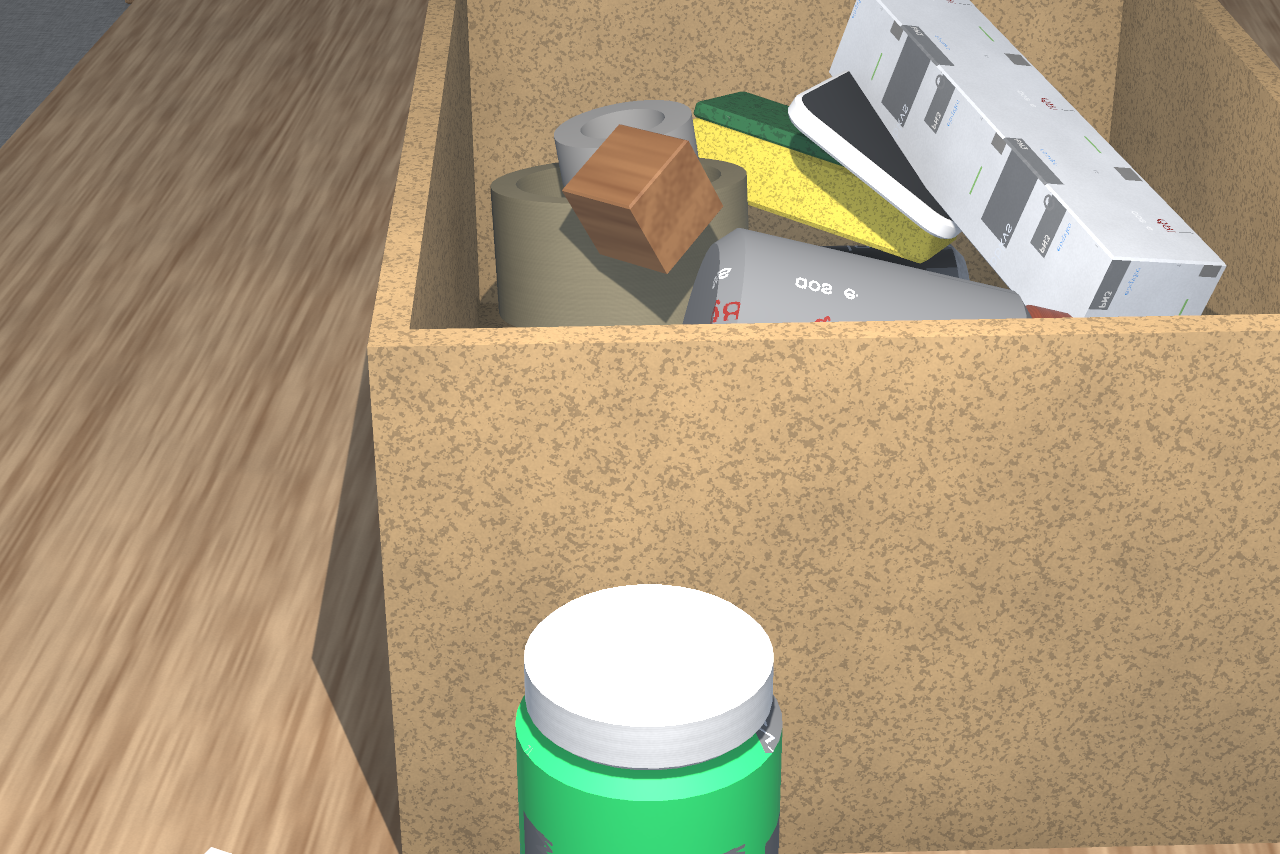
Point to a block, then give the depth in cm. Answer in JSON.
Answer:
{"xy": [643, 198], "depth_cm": 71.7}

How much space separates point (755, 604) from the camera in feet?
2.01

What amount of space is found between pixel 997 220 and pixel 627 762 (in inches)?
13.14

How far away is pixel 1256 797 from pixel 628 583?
20.1cm

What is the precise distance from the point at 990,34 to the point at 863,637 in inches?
11.79

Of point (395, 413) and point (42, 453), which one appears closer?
point (395, 413)

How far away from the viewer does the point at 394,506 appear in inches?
23.36

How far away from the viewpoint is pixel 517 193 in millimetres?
791

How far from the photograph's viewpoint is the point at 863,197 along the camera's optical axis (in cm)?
83.5

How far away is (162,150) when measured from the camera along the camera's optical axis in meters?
1.18

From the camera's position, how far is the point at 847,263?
2.113 ft

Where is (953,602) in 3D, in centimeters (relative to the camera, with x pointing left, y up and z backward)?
(-8.8, -4.9, -61.4)

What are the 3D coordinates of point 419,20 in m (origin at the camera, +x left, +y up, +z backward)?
(0.138, 0.255, -1.375)

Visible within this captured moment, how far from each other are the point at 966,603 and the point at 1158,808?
0.10 metres

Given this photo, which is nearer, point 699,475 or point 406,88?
point 699,475

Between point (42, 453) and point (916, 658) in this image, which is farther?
point (42, 453)

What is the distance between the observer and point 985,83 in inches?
30.84

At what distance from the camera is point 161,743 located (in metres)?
0.70
